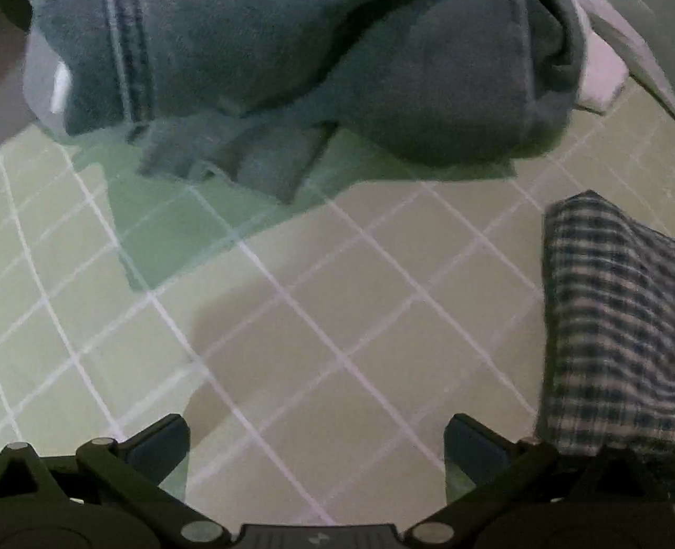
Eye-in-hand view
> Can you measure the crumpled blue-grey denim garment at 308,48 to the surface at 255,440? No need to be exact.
0.16 m
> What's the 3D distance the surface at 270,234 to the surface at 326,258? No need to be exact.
0.03 m
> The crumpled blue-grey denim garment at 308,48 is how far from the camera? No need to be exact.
0.13 m
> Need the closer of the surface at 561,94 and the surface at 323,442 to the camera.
the surface at 323,442
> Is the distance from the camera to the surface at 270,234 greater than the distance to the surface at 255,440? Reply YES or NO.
YES
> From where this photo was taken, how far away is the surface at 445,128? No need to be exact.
0.19 m
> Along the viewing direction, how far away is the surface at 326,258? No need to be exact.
0.18 m
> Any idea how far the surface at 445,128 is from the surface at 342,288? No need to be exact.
0.10 m
